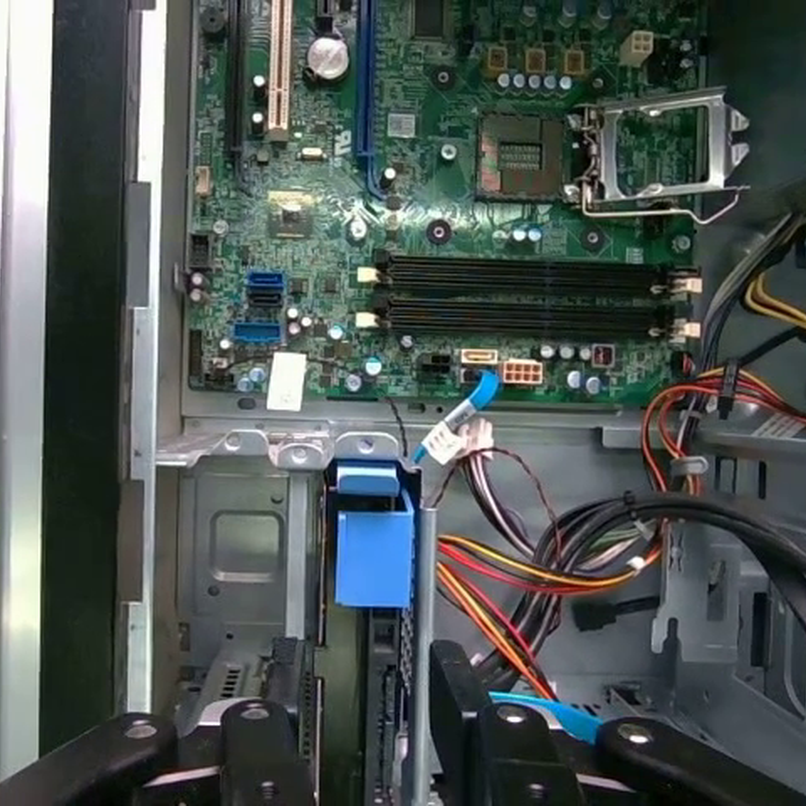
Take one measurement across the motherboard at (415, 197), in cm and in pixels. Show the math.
Actual span: about 23.2 cm
Edges: (192, 193), (684, 203)
Span in pixels = sqrt((684 - 192)^2 + (203 - 193)^2) = 492 px
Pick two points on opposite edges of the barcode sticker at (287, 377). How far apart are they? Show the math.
Actual span: about 2.3 cm
Edges: (283, 410), (290, 353)
Span in pixels = sqrt((290 - 283)^2 + (410 - 353)^2) = 57 px
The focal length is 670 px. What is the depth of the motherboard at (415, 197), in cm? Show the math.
Distance = focal length * actual span / span in pixels = 670 * 23.2 / 492 = 31.6 cm
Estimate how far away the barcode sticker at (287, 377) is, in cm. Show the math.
Distance = focal length * actual span / span in pixels = 670 * 2.3 / 57 = 27.0 cm
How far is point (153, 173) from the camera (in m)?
0.169
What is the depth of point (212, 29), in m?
0.310
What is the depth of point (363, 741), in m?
0.187
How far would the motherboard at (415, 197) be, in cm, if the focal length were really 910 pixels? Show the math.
Distance = focal length * actual span / span in pixels = 910 * 23.2 / 492 = 42.9 cm
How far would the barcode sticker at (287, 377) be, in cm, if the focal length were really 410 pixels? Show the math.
Distance = focal length * actual span / span in pixels = 410 * 2.3 / 57 = 16.5 cm
